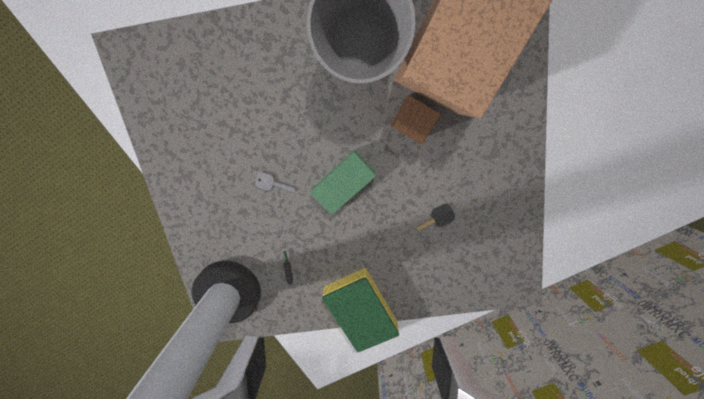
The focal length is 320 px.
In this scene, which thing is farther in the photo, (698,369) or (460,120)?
(698,369)

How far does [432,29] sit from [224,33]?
226 millimetres

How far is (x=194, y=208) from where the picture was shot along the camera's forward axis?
0.417 m

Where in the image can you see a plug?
(287, 269)

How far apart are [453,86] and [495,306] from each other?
1.056ft

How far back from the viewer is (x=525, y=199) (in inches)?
15.87

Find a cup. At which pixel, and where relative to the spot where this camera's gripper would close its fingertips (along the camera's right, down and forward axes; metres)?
(360, 36), offset (0.010, -0.230, 0.229)

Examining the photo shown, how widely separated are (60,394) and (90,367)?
289mm

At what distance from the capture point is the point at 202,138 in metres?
0.388

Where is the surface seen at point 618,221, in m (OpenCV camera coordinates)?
(0.339, 0.028, 0.409)

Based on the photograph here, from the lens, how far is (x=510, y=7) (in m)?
0.263

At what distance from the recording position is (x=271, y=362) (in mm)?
1637

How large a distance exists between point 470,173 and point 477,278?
14.9 cm

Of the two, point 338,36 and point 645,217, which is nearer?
point 338,36

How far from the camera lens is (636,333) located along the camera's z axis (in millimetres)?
559

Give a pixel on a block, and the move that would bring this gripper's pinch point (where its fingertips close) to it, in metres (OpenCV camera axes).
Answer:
(343, 182), offset (-0.009, -0.075, 0.264)

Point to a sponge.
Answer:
(360, 310)

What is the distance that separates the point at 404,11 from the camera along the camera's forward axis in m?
0.278

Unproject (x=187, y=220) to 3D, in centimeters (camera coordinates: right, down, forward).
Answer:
(-21.7, 2.8, 42.3)

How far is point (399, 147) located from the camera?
15.20 inches

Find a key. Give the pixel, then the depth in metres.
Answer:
[270,182], 0.401 metres

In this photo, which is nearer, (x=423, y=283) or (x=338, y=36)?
(x=338, y=36)

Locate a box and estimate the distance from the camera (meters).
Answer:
(468, 51), 0.274 meters
